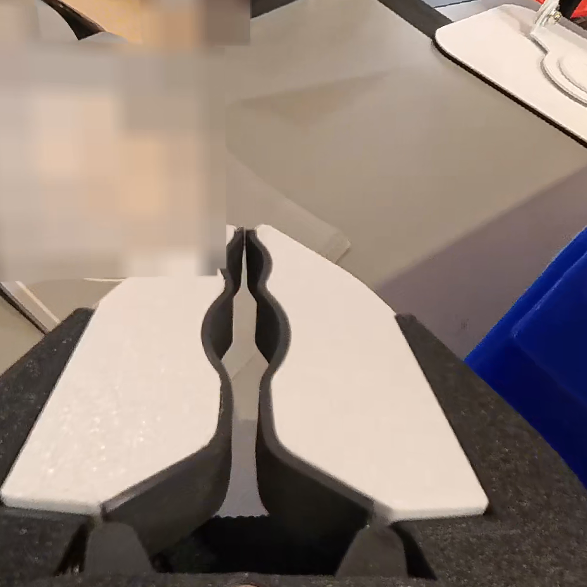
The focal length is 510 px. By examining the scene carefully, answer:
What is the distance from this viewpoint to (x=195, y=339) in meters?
0.09

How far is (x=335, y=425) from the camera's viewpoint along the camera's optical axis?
7.7 cm

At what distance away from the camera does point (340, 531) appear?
2.83 inches

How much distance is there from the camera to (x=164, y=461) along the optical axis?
0.07 m

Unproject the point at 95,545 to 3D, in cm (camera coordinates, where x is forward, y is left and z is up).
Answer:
(5.8, 2.3, -2.9)

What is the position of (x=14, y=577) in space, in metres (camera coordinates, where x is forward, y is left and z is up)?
(0.055, 0.031, -0.031)

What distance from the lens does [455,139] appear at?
0.33 metres

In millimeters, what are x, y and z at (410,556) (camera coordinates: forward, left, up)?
(63, -13, -31)

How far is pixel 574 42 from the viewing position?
454mm

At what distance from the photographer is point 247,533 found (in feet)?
0.53

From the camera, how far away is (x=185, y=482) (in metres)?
0.07

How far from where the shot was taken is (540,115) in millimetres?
374
